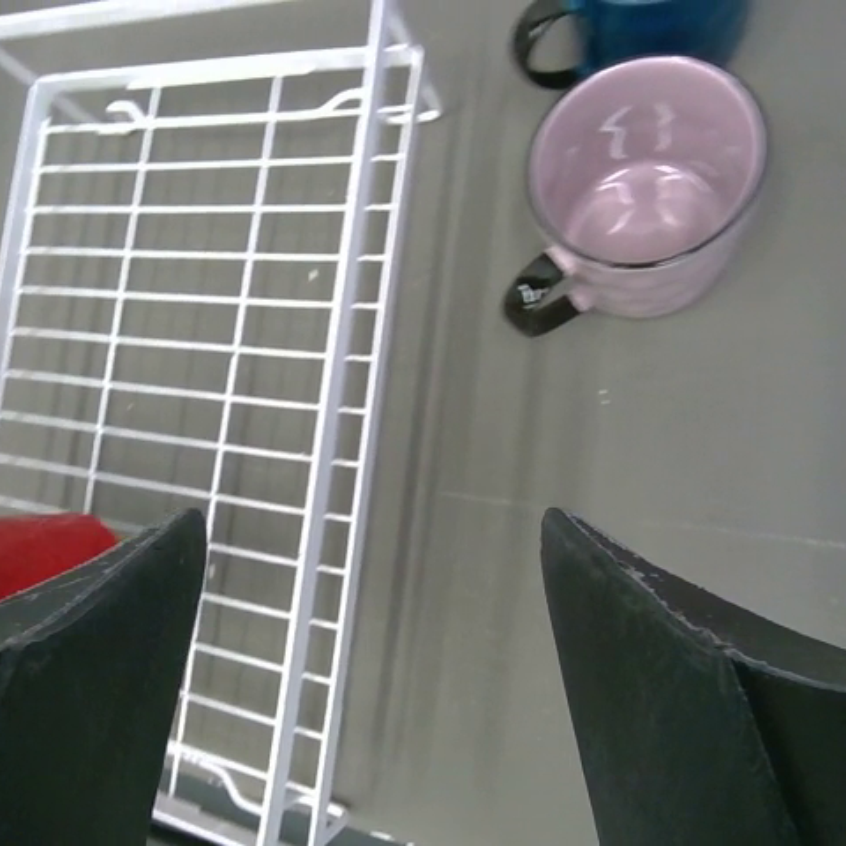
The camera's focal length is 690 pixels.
Trimming one side off the image so that the blue cup near [623, 30] is cut out, which side goes, the right or left?
(A) left (B) right
B

If pixels are streamed from the bottom row upward, does the blue cup near [623, 30] arrive after the mauve cup near [645, 168]?
(A) no (B) yes
B

Which half, top or bottom, does the blue cup near [623, 30] occupy after the frame is given a three-quarter turn clockwise?
(A) bottom (B) top
B

After a quarter turn clockwise of the image, which of the blue cup near [623, 30] or the mauve cup near [645, 168] lies closer to the left edge?
(A) the mauve cup (B) the blue cup
A

